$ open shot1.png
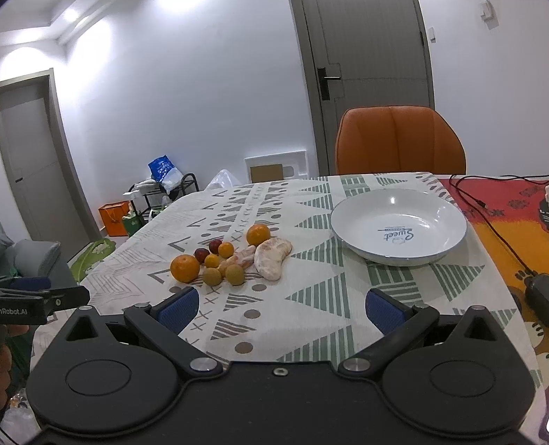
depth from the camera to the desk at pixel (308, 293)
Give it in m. ~0.29 meters
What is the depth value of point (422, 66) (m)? ~1.31 meters
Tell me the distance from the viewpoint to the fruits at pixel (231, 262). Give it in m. ~0.35 meters
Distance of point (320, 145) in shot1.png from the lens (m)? ~1.74 meters
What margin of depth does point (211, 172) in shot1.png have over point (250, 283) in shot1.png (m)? ~1.67 meters
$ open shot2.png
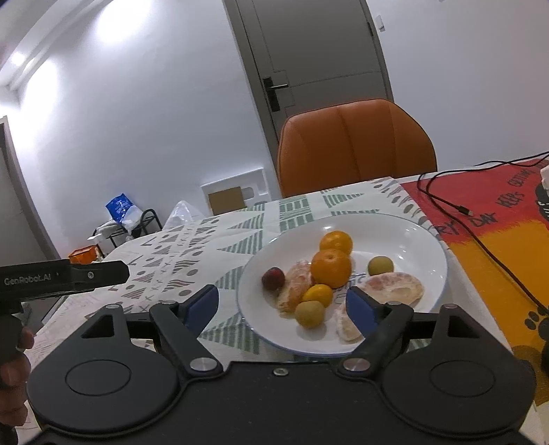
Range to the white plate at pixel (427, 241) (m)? ~0.23 meters
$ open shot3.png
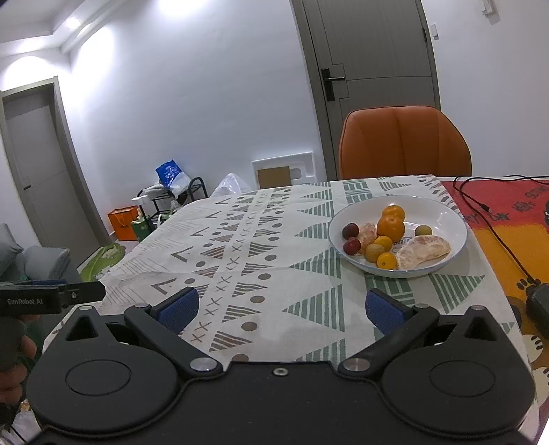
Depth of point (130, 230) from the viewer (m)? ~2.35 meters
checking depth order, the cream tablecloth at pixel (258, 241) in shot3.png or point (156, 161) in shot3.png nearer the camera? The cream tablecloth at pixel (258, 241) in shot3.png
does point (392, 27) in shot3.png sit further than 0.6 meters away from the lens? Yes
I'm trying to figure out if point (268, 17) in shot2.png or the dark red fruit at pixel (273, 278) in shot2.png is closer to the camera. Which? The dark red fruit at pixel (273, 278) in shot2.png
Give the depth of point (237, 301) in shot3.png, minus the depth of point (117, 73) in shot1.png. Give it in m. -1.38 meters
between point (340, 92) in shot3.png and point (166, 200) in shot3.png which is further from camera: Point (166, 200) in shot3.png
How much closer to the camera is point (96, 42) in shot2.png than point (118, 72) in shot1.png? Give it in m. 0.41 meters
